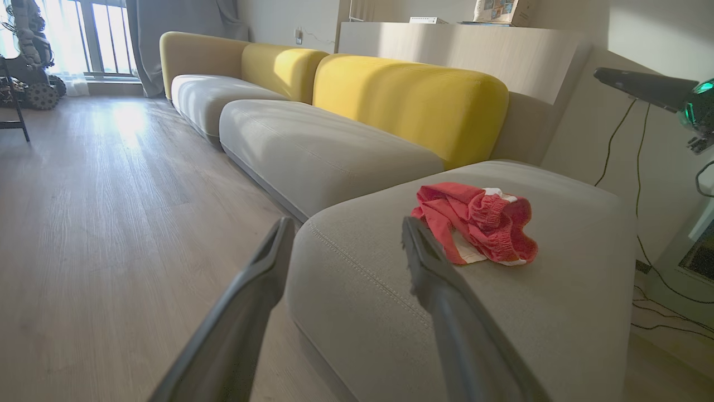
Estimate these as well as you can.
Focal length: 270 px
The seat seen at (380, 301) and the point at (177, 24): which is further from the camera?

The point at (177, 24)

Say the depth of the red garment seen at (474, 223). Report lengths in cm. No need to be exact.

45 centimeters

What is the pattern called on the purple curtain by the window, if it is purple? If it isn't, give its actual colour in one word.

Grey

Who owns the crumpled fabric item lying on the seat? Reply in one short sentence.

I can't tell from the photo who owns it.

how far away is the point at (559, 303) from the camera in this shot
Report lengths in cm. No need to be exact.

39 centimeters

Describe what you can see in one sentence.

My gripper is over a long sofa with grey seats and yellow backrests, where a crumpled red and white piece of fabric lies on the nearest seat, in a sunlit room with a wood-look floor.

